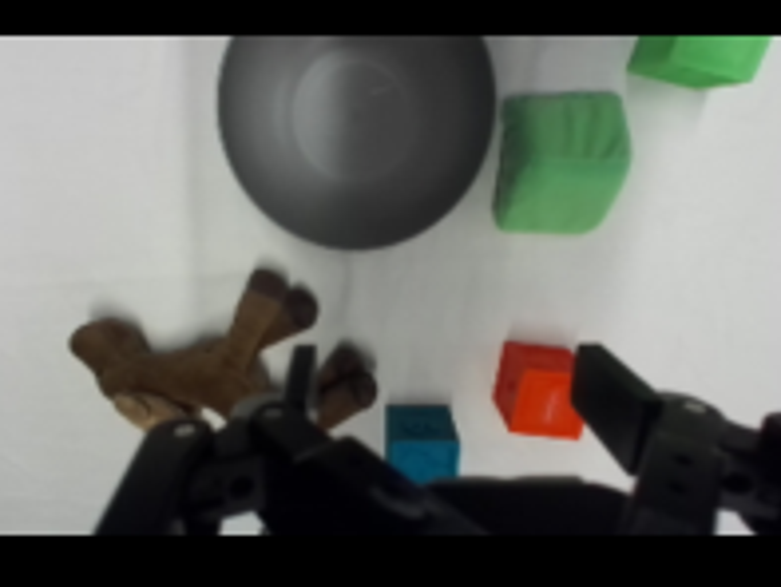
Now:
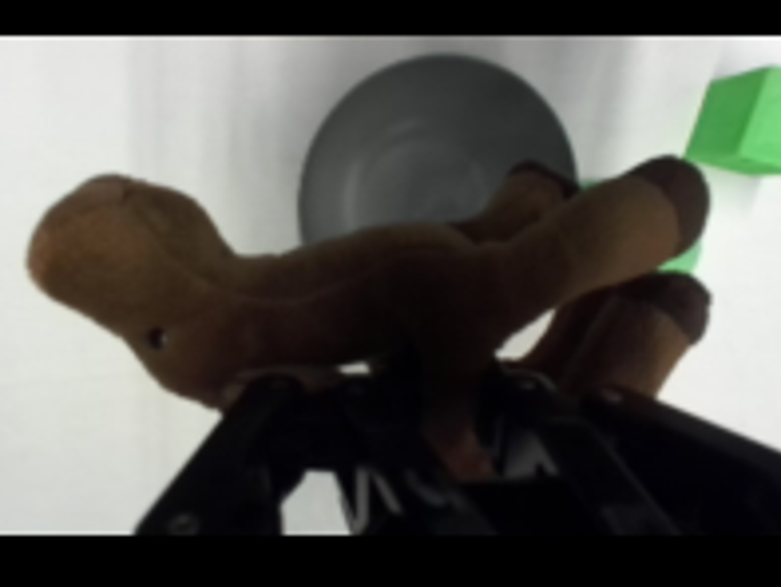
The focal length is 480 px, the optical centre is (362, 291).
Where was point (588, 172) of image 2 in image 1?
[528, 85]
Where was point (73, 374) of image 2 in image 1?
[31, 283]
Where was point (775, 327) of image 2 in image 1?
[717, 250]
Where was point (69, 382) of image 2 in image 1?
[28, 290]
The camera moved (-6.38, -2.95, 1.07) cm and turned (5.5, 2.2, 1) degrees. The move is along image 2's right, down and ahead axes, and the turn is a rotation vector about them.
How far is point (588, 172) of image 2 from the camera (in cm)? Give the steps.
Match in image 1: (528, 85)
Lens distortion: small
Without the rotation = (528, 85) rotated by (-5.5, -2.2, -1) degrees = (499, 137)
Disparity in x = 499 - 588 = -89 px
Pixels from centre = 499 - 362 = 137 px
Depth = (focal length × move right - pixels from centre × move ahead) / disparity = (480 × (-6.38) - 137 × 1.07) / (-89) = (-3062.4 - 146.59) / (-89) = -3208.99 / (-89) = 36.1 cm
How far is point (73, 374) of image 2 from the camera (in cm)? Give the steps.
Match in image 1: (31, 283)
Lens distortion: small
Without the rotation = (31, 283) rotated by (-5.5, -2.2, -1) degrees = (2, 336)
Disparity in x = 2 - 73 = -71 px
Pixels from centre = 2 - 362 = -360 px
Depth = (focal length × move right - pixels from centre × move ahead) / disparity = (480 × (-6.38) - (-360) × 1.07) / (-71) = (-3062.4 - (-385.2)) / (-71) = -2677.2 / (-71) = 37.7 cm
